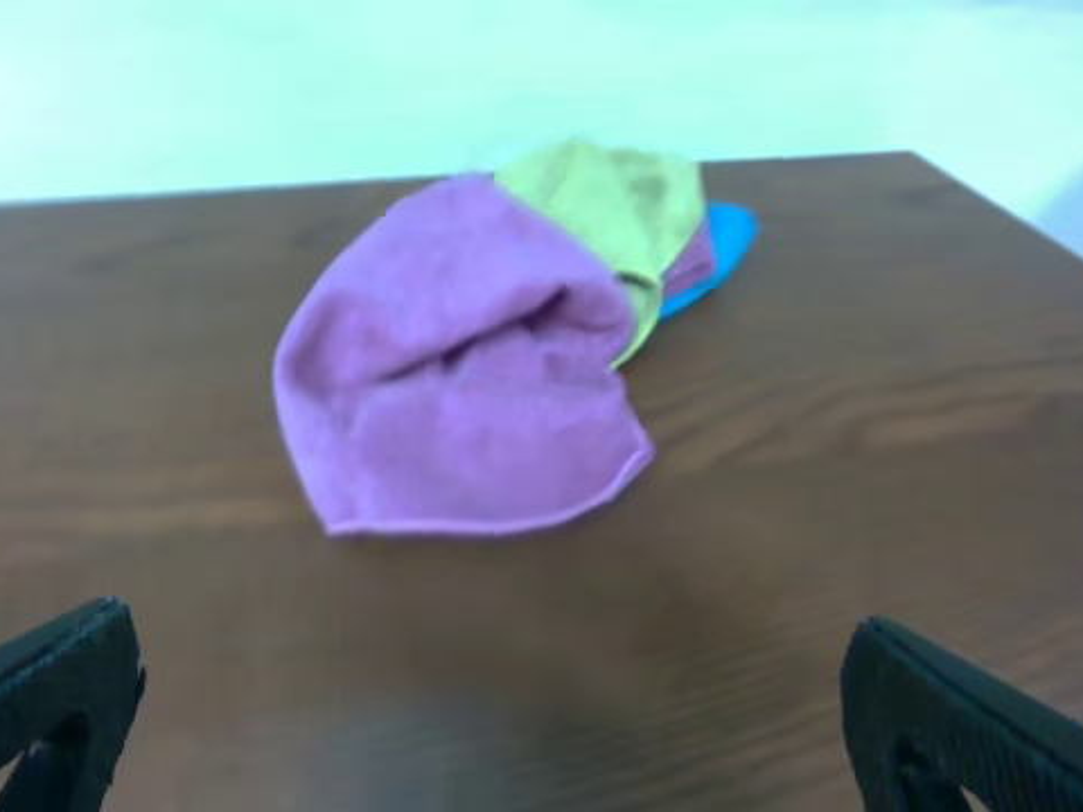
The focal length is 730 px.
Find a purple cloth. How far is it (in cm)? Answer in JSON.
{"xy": [456, 416], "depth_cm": 32.4}
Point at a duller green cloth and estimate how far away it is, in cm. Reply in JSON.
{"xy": [621, 195], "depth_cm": 42.0}
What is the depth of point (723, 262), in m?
0.447
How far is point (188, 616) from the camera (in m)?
0.285
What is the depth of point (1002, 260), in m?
0.516
